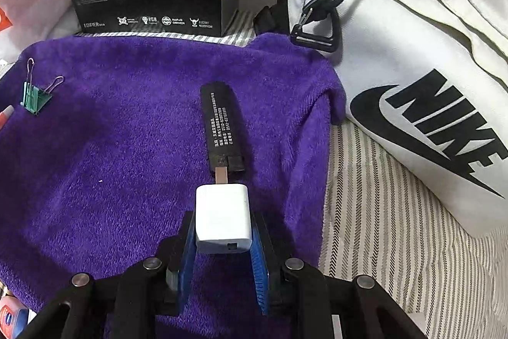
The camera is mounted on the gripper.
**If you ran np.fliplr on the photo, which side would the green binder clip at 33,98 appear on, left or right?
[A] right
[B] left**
A

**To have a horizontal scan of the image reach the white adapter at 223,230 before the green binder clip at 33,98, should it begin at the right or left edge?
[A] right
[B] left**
A

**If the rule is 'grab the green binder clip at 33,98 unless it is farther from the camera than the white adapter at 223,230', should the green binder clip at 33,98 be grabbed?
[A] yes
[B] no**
B

